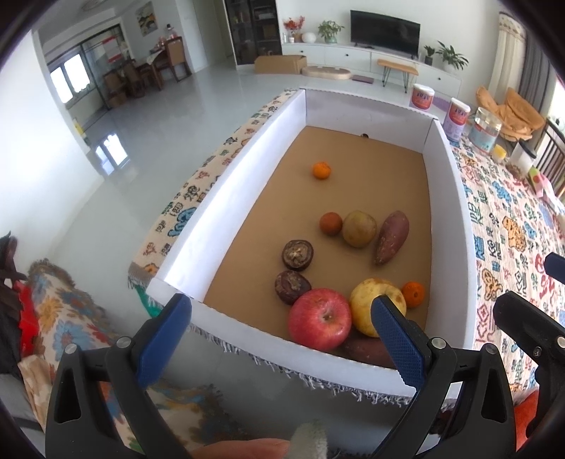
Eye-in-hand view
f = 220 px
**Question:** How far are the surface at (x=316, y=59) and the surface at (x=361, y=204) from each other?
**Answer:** 290.6 cm

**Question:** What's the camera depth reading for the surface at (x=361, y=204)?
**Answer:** 33.4 cm

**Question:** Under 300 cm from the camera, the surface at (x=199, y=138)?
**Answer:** yes

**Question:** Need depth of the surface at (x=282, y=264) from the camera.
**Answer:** 29.1 cm

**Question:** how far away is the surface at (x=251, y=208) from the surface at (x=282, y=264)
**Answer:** 11.2 cm

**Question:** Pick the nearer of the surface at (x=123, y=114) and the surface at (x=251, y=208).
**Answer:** the surface at (x=251, y=208)

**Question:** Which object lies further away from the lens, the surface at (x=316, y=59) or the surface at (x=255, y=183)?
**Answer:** the surface at (x=316, y=59)

